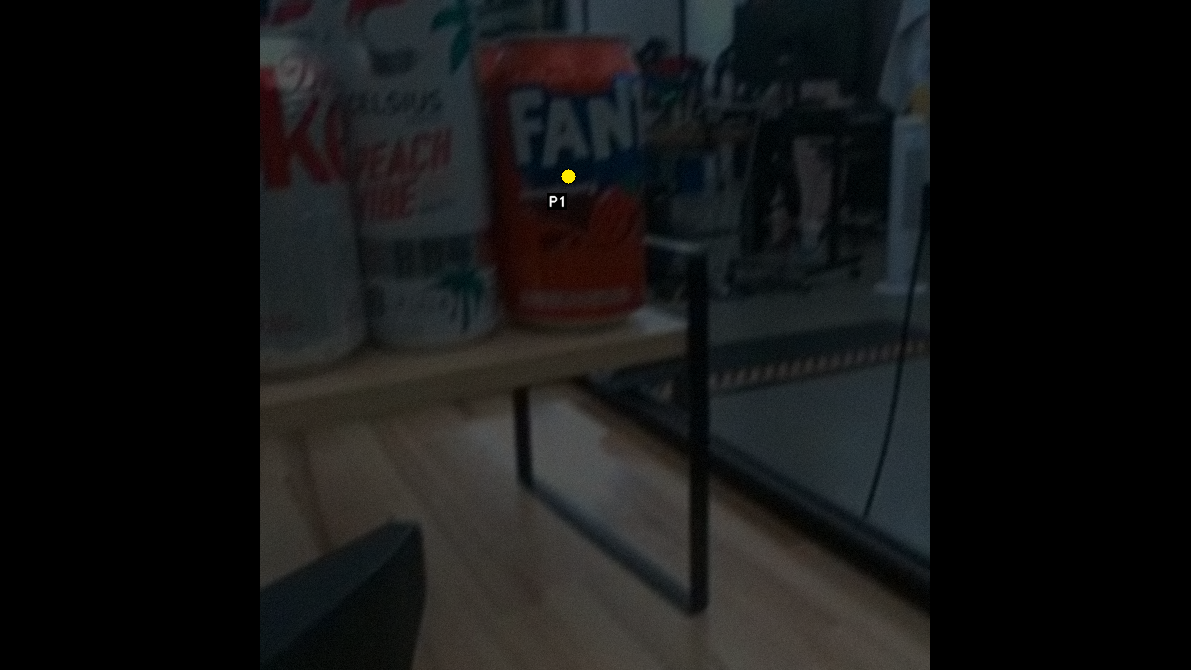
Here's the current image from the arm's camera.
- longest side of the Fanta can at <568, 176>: 11.8 cm
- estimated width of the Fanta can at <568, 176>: 6.3 cm
